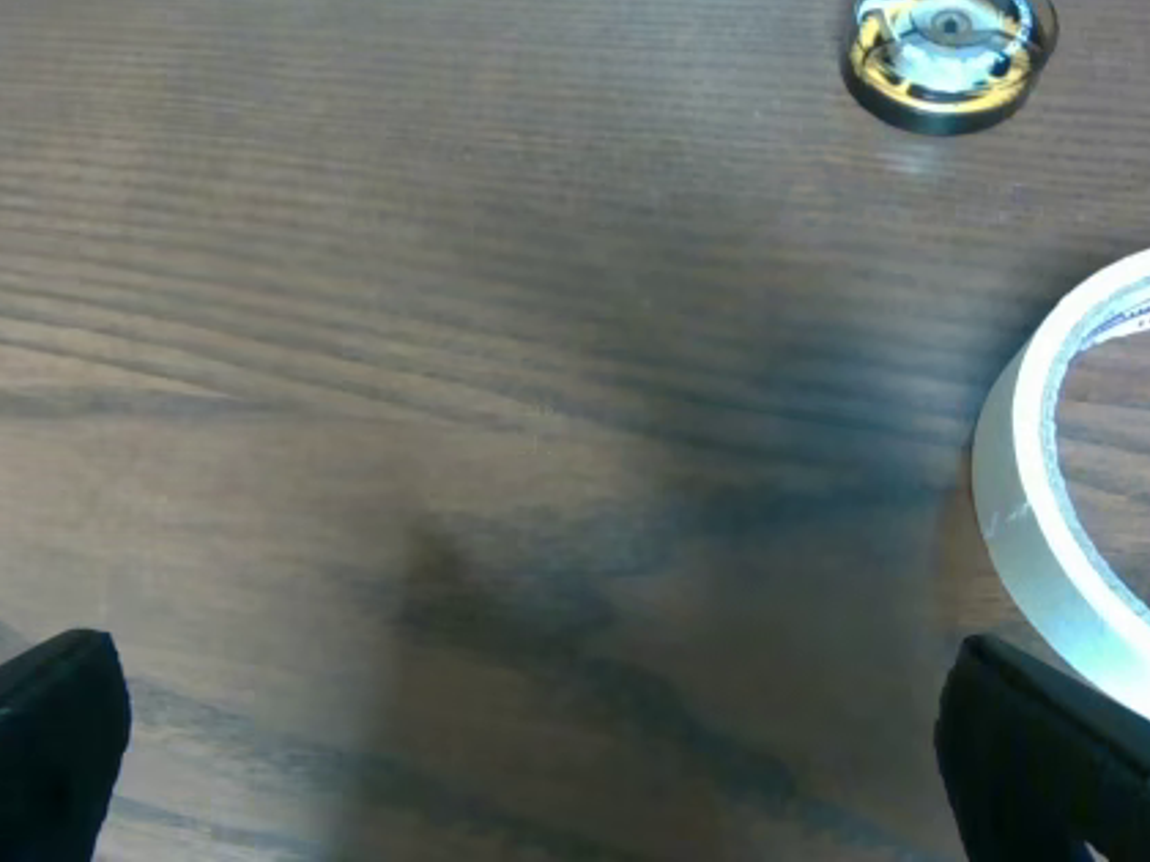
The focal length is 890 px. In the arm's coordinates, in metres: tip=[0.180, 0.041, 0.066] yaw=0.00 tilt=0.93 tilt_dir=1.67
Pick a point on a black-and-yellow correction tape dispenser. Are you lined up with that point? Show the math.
Black-and-yellow correction tape dispenser: at (951, 39)
Where the gripper would land if lowered vertically: (573, 740)
Gap right in the image: about 0.094 m
Gap up in the image: about 0.154 m
Image right, in the arm's axes = (cos(yaw), sin(yaw)) = (cos(0.00), sin(0.00)) = (1.000, 0.000)
Image up, in the arm's axes = (-sin(yaw), cos(yaw)) = (0.000, 1.000)
Move = gap right * image right + gap up * image up = 0.094 * (1.000, 0.000) + 0.154 * (0.000, 1.000) = (0.094, 0.154) m
Target = tip + move = (0.180, 0.041) + (0.094, 0.154) = (0.274, 0.195) m
Length of the move = sqrt(0.094^2 + 0.154^2) = 0.180 m
Lined up (within 0.02 m)? 0.180 >= 0.02, so no
